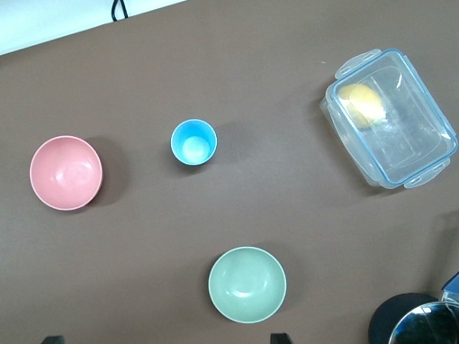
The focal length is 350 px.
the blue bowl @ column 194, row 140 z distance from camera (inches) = 26
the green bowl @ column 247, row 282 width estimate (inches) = 5
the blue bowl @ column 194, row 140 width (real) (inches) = 3
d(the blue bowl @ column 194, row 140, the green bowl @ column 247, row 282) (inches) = 11
